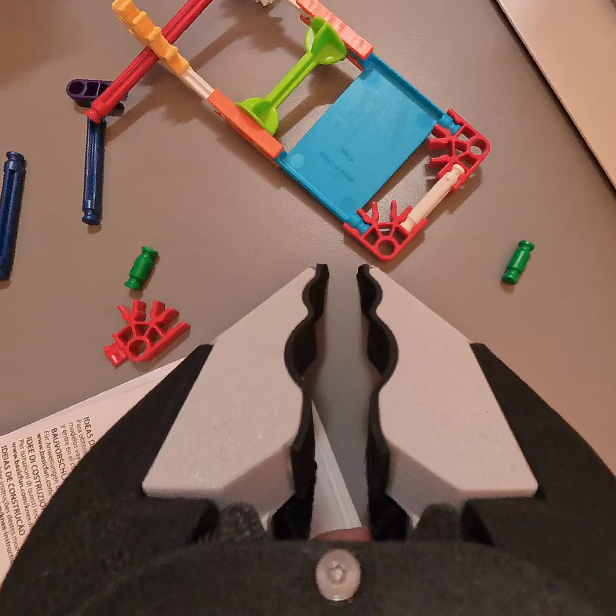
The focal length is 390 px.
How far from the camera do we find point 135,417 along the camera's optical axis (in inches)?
3.09

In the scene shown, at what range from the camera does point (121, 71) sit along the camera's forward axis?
186 millimetres

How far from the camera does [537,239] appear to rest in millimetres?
147

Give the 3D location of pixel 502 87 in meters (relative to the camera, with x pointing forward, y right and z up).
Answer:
(0.161, 0.086, 0.096)

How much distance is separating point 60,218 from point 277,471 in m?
0.159

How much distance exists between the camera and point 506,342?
0.463 feet

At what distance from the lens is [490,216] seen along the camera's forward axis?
0.151 meters

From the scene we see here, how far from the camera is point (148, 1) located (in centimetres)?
19.2

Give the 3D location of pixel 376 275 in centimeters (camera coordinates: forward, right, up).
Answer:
(12.2, 2.3, 1.0)

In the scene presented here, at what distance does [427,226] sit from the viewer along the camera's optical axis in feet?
0.505

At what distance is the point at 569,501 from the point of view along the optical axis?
2.29 inches

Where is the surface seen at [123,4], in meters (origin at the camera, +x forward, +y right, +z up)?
(0.154, -0.068, 0.115)

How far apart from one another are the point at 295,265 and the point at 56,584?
0.120 m

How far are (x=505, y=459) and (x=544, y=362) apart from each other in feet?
0.299

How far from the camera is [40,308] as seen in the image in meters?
0.168
